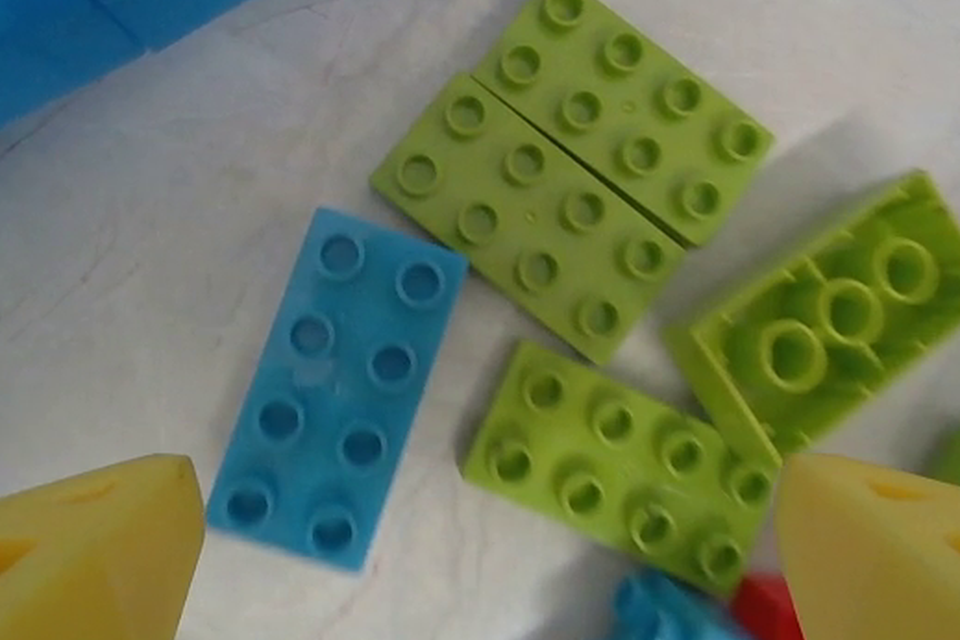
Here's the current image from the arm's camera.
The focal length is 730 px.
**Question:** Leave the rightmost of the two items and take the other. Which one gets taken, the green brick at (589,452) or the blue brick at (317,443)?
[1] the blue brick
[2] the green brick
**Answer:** 1

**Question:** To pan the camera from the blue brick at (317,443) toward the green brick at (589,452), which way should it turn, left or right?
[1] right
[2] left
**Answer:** 1

